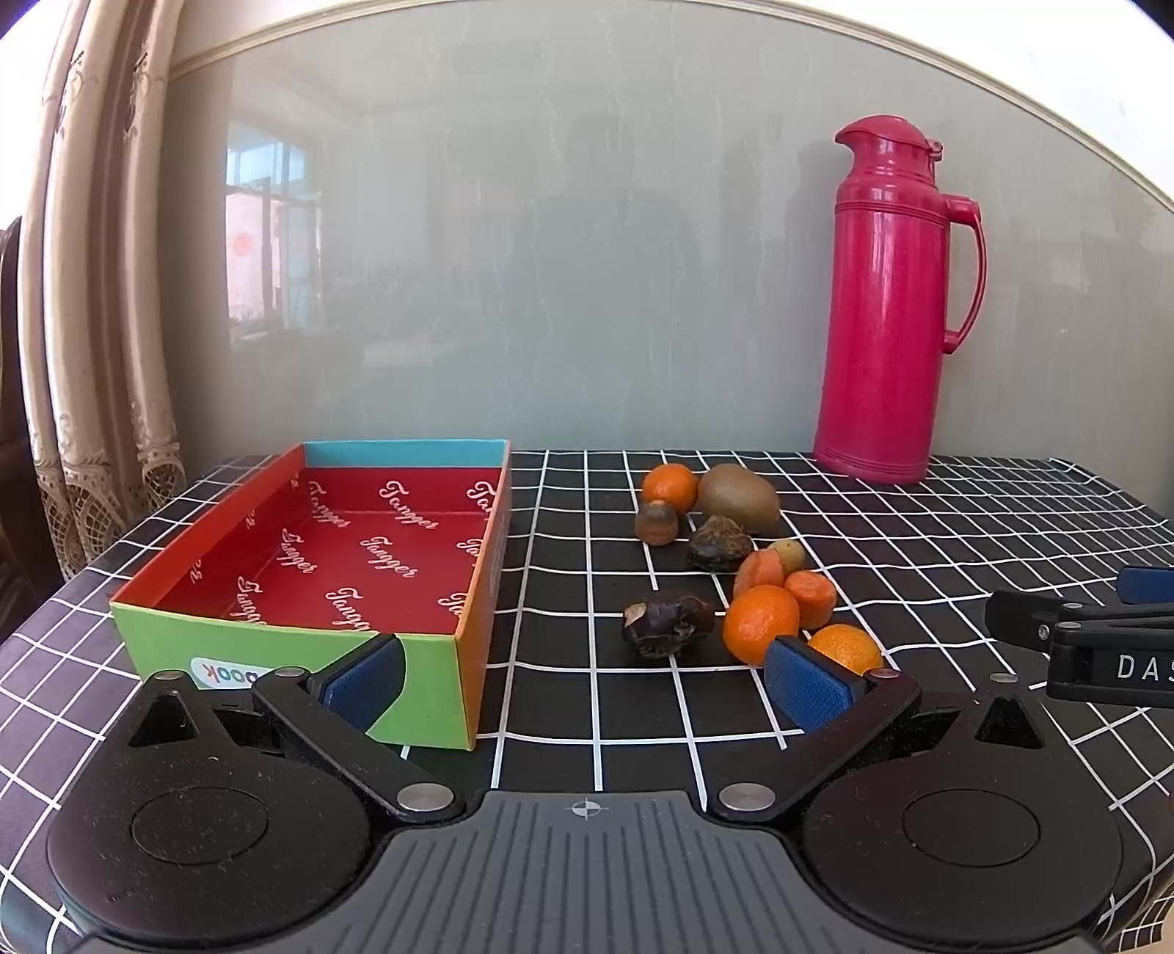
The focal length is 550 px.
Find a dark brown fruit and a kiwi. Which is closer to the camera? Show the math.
Dark brown fruit: pixel (719, 548), depth ≈ 33.2 cm
Kiwi: pixel (731, 492), depth ≈ 37.5 cm
Compare the depths: 33.2 < 37.5
Closer to the camera: dark brown fruit
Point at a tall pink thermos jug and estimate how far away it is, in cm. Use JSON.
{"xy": [890, 336], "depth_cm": 45.8}
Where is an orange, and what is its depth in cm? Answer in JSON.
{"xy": [764, 614], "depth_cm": 24.2}
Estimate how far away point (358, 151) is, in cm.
47.3
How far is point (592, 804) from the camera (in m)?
0.060
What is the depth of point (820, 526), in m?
0.406
